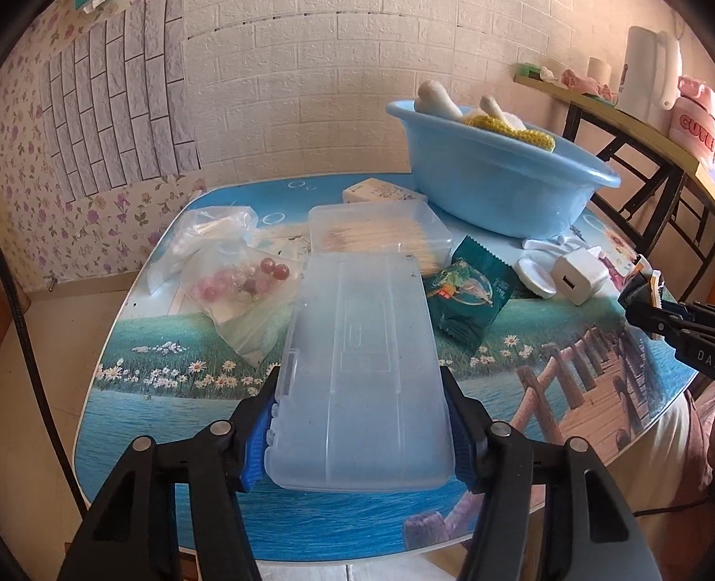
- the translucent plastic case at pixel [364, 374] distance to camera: 95 mm
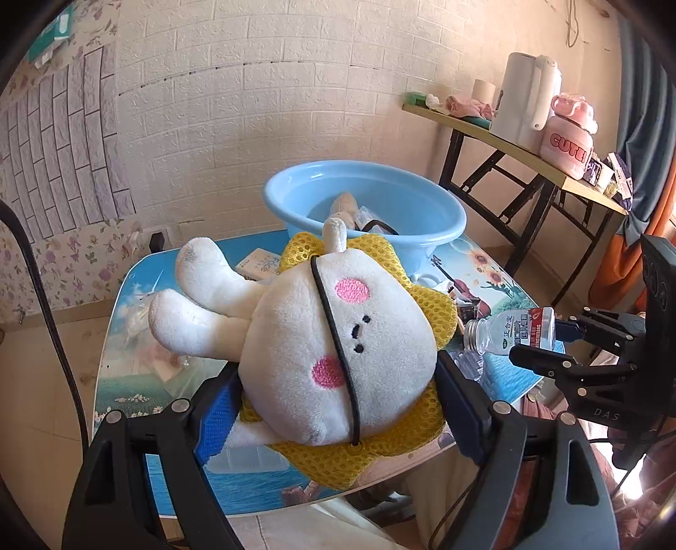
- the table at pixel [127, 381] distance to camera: 182 mm
